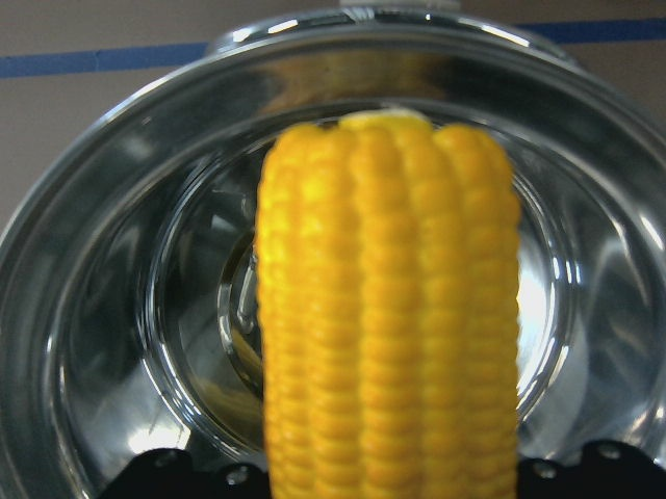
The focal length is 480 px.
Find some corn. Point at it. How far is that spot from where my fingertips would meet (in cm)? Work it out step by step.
Where the fingertips would meet: at (373, 423), depth ≈ 16.0 cm
Corn: at (387, 217), depth ≈ 8.8 cm
Forward = object depth - fingertip depth = 8.8 - 16.0 = -7.2 cm
Right of the fingertips ≈ -0.3 cm
Down from the fingertips ≈ -6.4 cm
Straight-line distance = √(forward² + right² + down²) = √((-7.2)² + (-0.3)² + (-6.4)²) = 9.6 cm
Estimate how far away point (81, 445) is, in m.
0.167
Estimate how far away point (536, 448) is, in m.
0.206
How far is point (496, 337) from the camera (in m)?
0.098
